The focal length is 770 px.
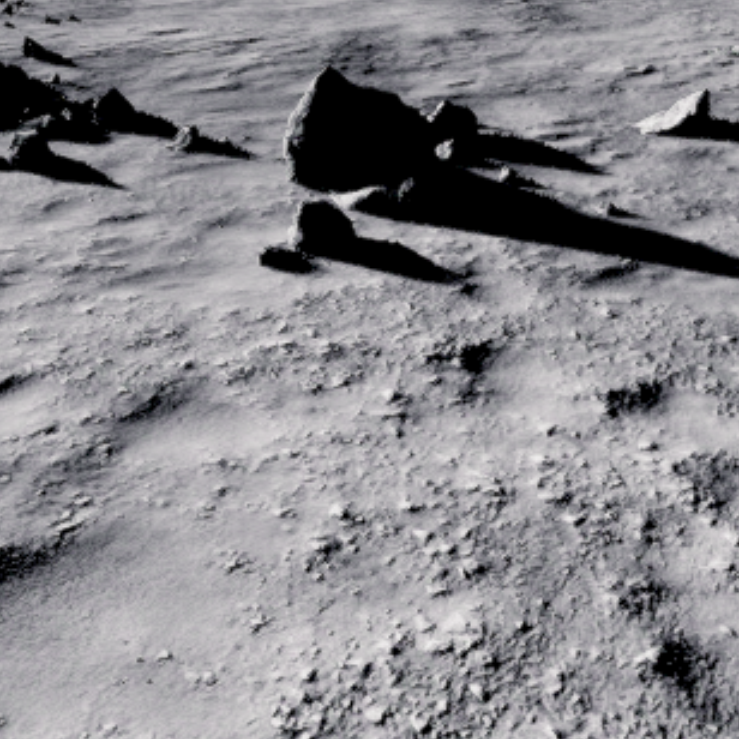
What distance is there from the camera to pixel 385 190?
8.79 metres

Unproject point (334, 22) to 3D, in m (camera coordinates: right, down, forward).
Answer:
(-1.19, -10.43, 23.89)

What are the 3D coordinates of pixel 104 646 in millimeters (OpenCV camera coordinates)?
(-1022, 1068, 2791)

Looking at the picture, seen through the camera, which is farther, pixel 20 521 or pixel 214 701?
pixel 20 521

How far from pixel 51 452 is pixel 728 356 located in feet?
15.1

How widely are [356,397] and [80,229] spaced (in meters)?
4.69

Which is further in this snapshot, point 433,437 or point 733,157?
point 733,157

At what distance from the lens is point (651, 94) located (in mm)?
15077

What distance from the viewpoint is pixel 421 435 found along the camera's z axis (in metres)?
4.45

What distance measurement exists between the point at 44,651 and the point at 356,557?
1368 millimetres

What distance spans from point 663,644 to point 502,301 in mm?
3777

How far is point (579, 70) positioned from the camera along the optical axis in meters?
17.3

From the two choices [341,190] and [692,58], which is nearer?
[341,190]

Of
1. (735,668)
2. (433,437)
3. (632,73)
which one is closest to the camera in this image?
(735,668)

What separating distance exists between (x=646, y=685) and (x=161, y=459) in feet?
8.20

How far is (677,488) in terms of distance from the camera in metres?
4.14

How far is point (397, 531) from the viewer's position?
3613mm

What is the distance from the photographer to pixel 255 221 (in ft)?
27.7

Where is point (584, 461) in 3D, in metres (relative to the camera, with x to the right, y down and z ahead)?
(1.13, 0.51, 4.32)

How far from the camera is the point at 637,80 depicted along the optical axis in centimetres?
1626

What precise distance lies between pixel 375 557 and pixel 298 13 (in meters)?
25.6

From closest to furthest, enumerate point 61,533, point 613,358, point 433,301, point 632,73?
point 61,533
point 613,358
point 433,301
point 632,73

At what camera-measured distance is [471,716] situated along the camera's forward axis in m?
2.68
